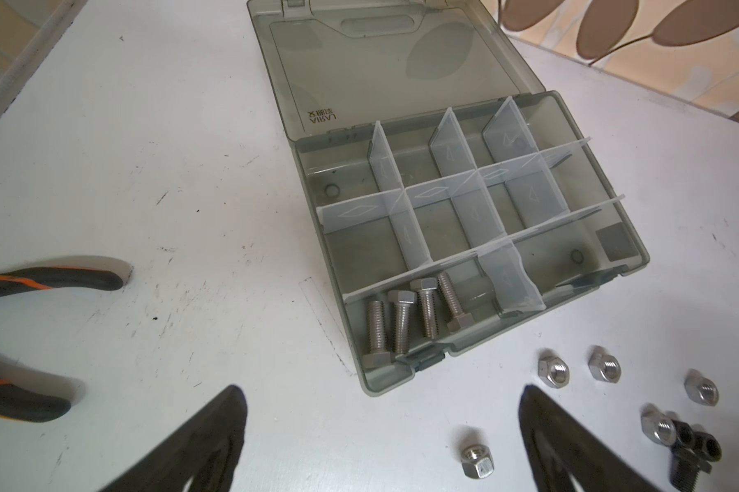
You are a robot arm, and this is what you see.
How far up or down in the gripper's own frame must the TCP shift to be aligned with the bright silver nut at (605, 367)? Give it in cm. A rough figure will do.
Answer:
Down 14cm
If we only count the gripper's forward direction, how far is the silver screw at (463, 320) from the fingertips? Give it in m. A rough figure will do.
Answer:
0.12m
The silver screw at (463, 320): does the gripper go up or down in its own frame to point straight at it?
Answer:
Down
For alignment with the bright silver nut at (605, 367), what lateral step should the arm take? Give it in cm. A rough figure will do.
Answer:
Right 22cm
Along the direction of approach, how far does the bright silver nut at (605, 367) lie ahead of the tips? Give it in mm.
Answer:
129mm
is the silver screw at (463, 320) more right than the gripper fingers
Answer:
Yes
